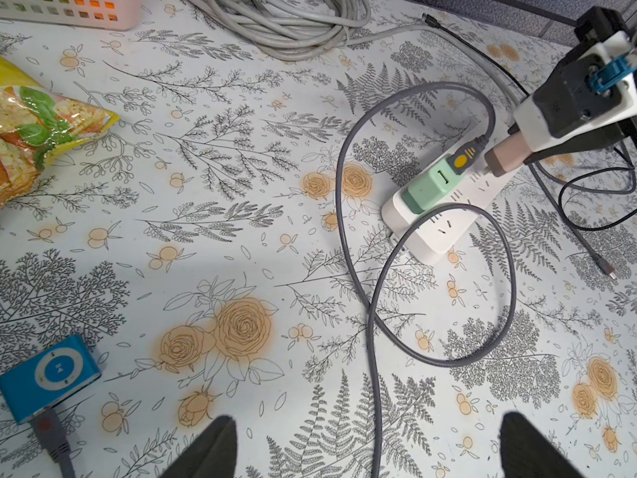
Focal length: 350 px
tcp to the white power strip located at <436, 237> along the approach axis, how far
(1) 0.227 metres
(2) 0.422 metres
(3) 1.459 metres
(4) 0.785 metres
1
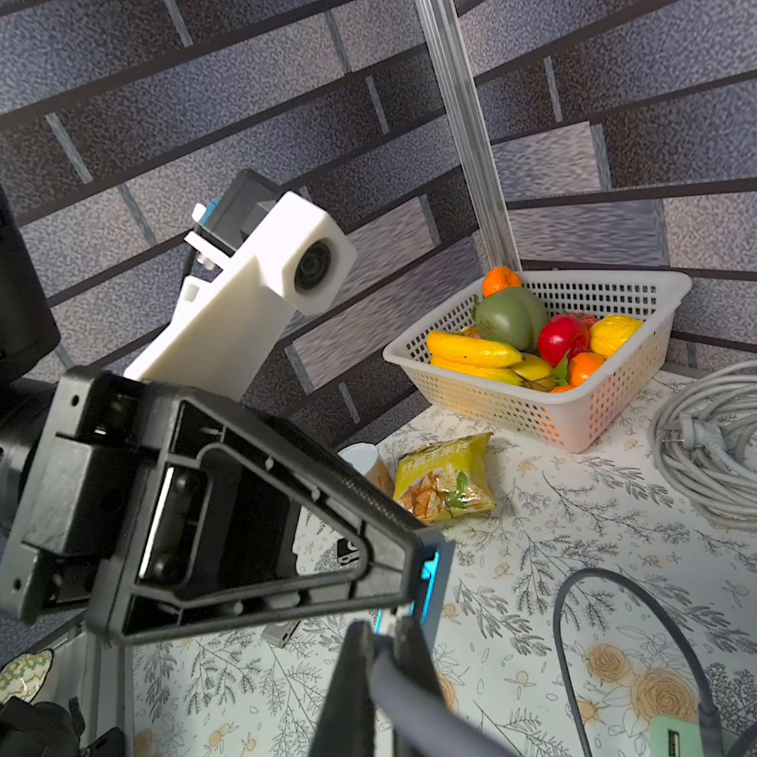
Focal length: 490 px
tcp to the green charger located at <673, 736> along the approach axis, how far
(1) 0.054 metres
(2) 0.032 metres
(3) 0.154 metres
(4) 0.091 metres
4
